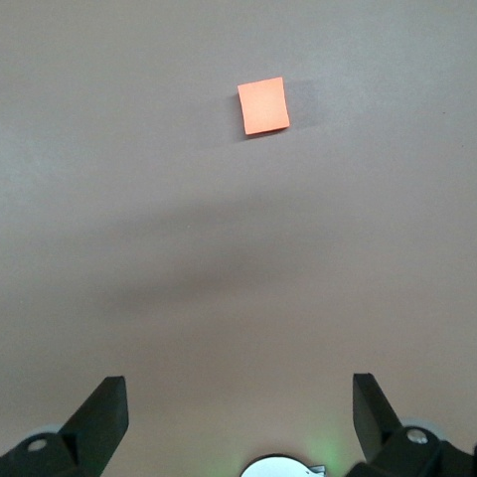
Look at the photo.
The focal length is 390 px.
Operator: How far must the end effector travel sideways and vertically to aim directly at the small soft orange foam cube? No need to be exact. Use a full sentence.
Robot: Before approaching the small soft orange foam cube, the arm must first move 0.01 m to the right and 0.21 m up.
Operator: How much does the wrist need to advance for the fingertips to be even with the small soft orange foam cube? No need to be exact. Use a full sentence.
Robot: The fingertips would come level with the small soft orange foam cube after a forward move of 0.37 m.
